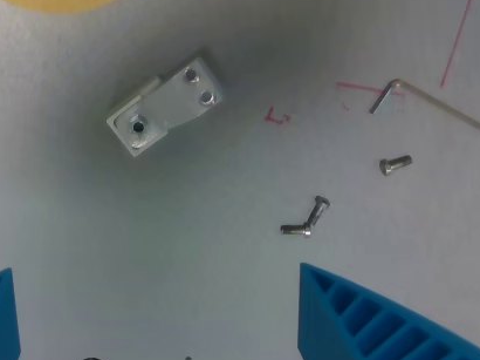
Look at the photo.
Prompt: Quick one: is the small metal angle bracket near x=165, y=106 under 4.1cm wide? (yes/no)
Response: Yes

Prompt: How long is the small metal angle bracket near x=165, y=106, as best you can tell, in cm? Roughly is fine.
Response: About 5cm

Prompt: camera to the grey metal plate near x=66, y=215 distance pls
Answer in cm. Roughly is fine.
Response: About 32cm

